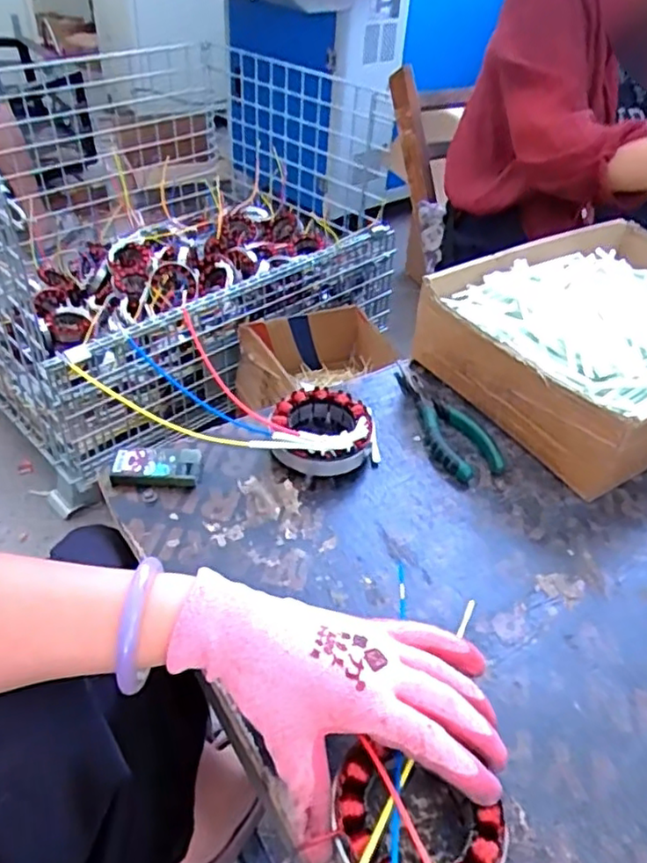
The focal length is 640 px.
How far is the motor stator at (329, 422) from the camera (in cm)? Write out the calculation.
Opposite edges: (272, 418), (371, 418)
Actual size ≈ 8.4 cm
Apparent size = 371 − 272 = 99 px
Depth = focal length × actual size ÷ apparent size = 640 × 8.4 ÷ 99 = 54.3 cm
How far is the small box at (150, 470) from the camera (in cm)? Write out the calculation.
Opposite edges: (111, 466), (200, 469)
Actual size ≈ 7.2 cm
Apparent size = √((200 − 111)² + (469 − 466)²) = 89 px
Depth = focal length × actual size ÷ apparent size = 640 × 7.2 ÷ 89 = 51.8 cm
